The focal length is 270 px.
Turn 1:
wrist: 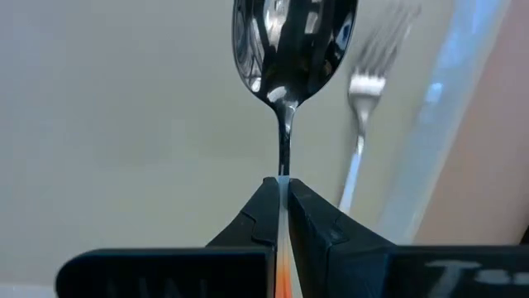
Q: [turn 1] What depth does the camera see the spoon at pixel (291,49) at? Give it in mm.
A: The spoon at pixel (291,49) sits about 95 mm away.
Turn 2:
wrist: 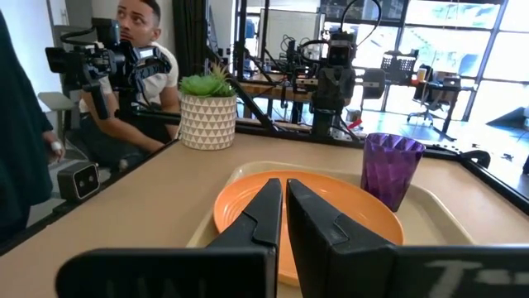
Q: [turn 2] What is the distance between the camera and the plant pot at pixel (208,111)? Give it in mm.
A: Maybe 620 mm.
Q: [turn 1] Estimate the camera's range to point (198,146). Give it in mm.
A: Point (198,146) sits about 177 mm away.
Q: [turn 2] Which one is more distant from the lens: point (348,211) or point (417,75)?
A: Point (417,75) lies farther out.
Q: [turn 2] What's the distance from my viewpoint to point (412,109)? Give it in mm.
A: Roughly 3950 mm.
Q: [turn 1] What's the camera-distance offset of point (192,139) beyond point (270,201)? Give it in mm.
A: It's 93 mm farther away.
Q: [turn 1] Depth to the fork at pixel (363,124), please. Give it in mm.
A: I'd estimate 192 mm.
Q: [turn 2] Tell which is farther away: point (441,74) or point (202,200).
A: Probably point (441,74).
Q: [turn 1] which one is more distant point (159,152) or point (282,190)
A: I think point (159,152).
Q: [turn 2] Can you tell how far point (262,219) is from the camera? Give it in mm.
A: 70 mm or so.
